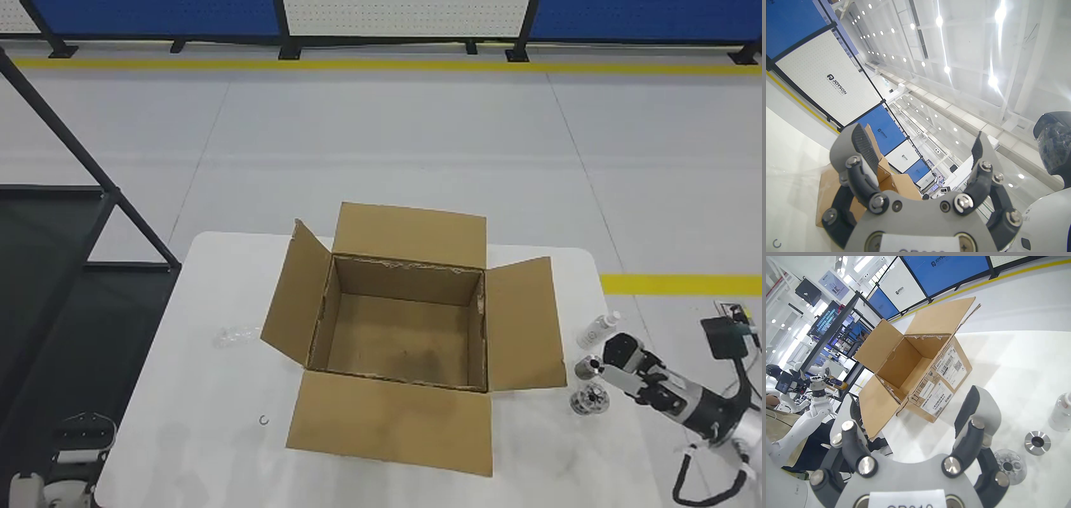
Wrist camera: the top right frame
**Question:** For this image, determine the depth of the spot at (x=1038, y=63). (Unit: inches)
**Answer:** About 137.1 in.

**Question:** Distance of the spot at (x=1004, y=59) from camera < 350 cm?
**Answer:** Nope.

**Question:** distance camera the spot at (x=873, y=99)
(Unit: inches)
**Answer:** About 97.3 in.

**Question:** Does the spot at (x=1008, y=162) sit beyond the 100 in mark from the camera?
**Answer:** Yep.

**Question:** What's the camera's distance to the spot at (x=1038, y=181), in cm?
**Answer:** About 536.8 cm.

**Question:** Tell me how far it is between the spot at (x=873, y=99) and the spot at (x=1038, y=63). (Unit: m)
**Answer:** About 5.336 m.

